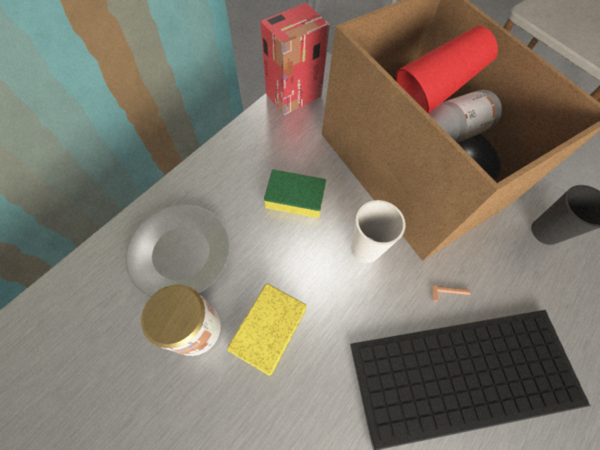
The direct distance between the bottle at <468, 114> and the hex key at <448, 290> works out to 26 cm.
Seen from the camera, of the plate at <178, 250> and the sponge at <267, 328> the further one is the plate.
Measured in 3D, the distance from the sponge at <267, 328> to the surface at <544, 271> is 45 cm.
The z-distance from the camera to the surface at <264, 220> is 57 cm.
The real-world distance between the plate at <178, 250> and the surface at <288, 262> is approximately 18 cm.
